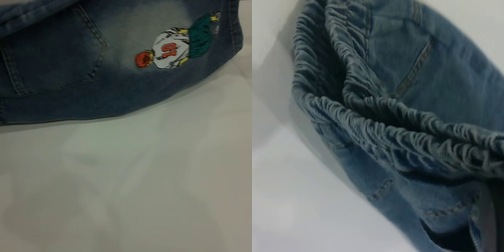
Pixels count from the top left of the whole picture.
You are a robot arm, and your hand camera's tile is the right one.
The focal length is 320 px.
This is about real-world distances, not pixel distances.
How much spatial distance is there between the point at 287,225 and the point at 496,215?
229 mm

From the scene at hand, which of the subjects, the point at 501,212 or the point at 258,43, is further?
the point at 258,43

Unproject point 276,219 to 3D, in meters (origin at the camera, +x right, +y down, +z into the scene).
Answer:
(-0.085, 0.079, 0.278)

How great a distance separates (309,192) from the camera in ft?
0.952

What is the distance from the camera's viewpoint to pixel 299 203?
0.287 metres

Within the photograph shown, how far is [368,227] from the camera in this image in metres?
0.341

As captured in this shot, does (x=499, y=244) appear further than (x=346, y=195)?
No

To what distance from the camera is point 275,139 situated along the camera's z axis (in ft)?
0.859

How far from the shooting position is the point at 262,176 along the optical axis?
10.29 inches

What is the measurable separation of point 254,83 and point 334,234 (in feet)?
0.533

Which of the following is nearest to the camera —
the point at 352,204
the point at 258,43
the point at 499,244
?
the point at 499,244

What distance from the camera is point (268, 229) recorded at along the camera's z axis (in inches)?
10.89

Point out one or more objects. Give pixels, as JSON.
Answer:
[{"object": "ruffled waistband", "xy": [399, 131]}]

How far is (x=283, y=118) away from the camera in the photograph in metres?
0.263

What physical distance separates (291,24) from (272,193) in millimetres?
134

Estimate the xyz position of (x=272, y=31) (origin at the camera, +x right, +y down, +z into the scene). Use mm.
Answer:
(-75, -68, 239)

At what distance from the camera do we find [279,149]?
10.45 inches
